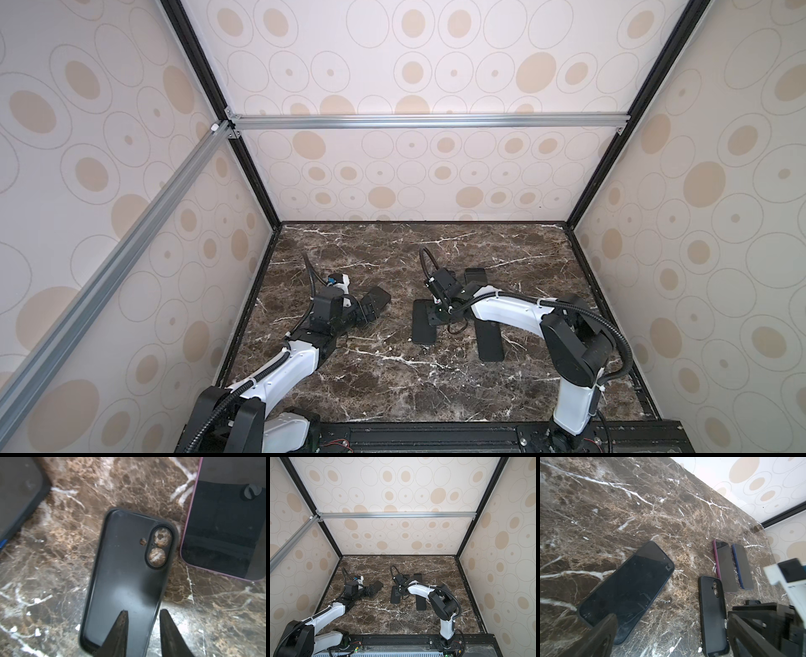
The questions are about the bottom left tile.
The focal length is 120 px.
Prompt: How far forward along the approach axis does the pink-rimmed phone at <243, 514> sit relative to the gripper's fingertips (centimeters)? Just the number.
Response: 3.6

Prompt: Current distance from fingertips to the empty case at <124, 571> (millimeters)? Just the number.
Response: 46

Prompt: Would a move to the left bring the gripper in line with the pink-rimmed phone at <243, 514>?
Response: No.

